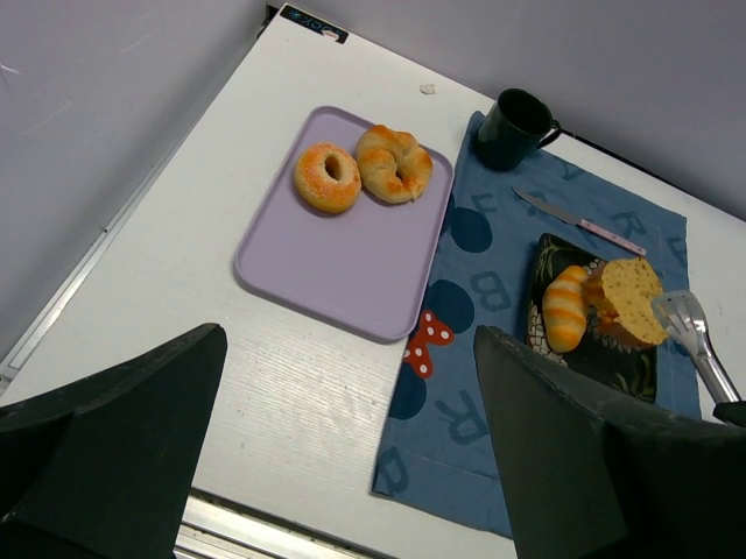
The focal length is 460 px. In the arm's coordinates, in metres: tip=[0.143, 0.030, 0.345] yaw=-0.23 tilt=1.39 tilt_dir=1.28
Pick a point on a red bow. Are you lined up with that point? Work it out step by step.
Red bow: at (434, 332)
Where the gripper would land, going straight down: (250, 462)
Gap right in the picture ≈ 0.193 m
Gap up in the picture ≈ 0.153 m
Picture right, in the arm's axes = (cos(yaw), sin(yaw)) = (cos(-0.23), sin(-0.23)) = (0.974, -0.228)
Picture up, in the arm's axes = (-sin(yaw), cos(yaw)) = (0.228, 0.974)
Move = gap right × picture right + gap up × picture up = 0.193 × (0.974, -0.228) + 0.153 × (0.228, 0.974) = (0.223, 0.105) m
New position = tip + move = (0.143, 0.030) + (0.223, 0.105) = (0.366, 0.135) m
Distance to move = √(0.223² + 0.105²) = 0.246 m
Lined up (within 0.02 m)? 0.246 ≥ 0.02, so no
